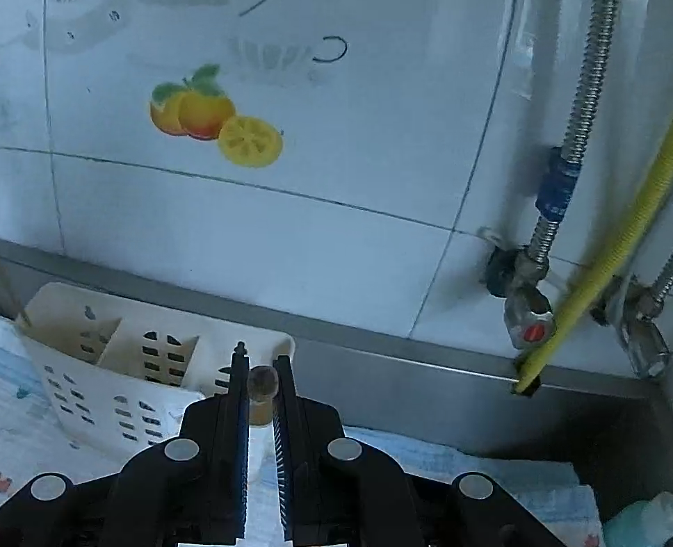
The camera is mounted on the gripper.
range pixel (576, 45) to pixel (149, 178) (millimeters) = 326
farther of pixel (482, 464) and pixel (583, 295) = pixel (482, 464)
pixel (149, 178) depth estimate (millimeters) = 300
